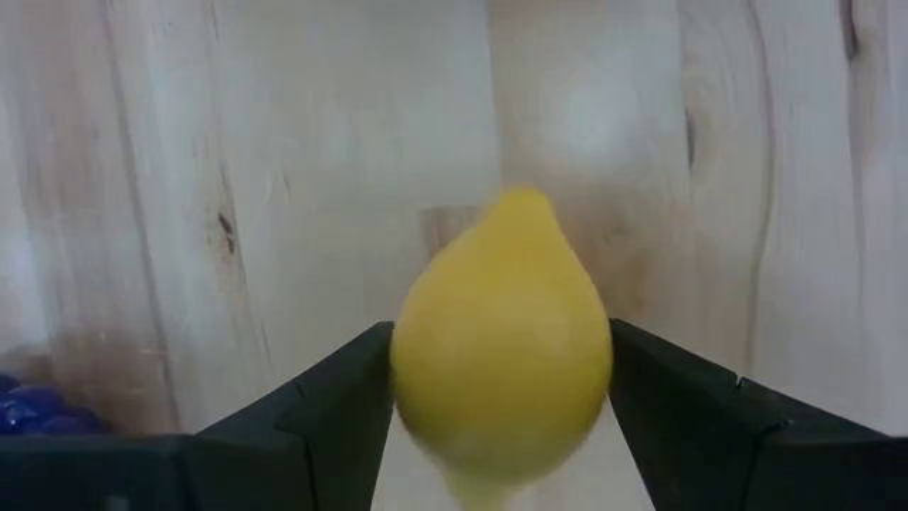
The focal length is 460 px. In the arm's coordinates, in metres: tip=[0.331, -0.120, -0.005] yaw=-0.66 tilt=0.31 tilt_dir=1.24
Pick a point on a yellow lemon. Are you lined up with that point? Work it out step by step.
Yellow lemon: pixel (500, 338)
Going straight down, the gripper lands at: (500, 336)
Offset right in the image: about 0.000 m
Offset up in the image: about 0.008 m
Image right, in the arm's axes = (cos(yaw), sin(yaw)) = (cos(-0.66), sin(-0.66)) = (0.790, -0.613)
Image up, in the arm's axes = (-sin(yaw), cos(yaw)) = (0.613, 0.790)
Move = offset right * image right + offset up * image up = 0.000 * (0.790, -0.613) + 0.008 * (0.613, 0.790) = (0.005, 0.006) m
Goal = tip + move = (0.331, -0.120) + (0.005, 0.006) = (0.336, -0.114) m
Distance to move = sqrt(0.005^2 + 0.006^2) = 0.008 m
Lined up (within 0.02 m)? 0.008 < 0.02, so yes
